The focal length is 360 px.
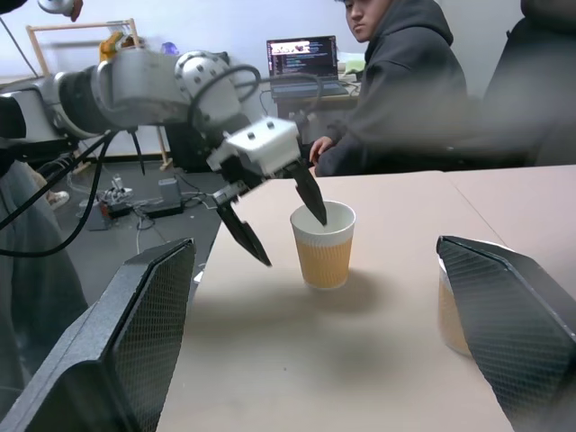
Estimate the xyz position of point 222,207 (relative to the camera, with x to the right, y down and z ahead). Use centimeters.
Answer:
(-5.9, -0.8, 34.7)

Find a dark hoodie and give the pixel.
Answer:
[405, 99]

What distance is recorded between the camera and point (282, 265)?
1.463 feet

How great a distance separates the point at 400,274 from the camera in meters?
0.41

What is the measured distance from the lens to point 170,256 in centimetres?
8.4

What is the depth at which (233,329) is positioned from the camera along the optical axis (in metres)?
0.36

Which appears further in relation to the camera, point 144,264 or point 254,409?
point 254,409

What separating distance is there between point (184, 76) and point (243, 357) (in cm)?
26.1

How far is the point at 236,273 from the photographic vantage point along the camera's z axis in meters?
0.44

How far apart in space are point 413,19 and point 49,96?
904 mm

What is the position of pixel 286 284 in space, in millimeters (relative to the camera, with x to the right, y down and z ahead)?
(4, 81, 416)

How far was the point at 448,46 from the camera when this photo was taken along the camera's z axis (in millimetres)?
877

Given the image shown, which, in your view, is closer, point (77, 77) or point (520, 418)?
point (520, 418)

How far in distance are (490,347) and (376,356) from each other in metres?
0.27

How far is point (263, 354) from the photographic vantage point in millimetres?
337

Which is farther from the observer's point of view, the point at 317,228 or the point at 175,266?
the point at 317,228

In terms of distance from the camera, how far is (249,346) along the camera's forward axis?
345mm

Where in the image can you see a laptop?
(301, 58)

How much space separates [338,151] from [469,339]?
881 millimetres
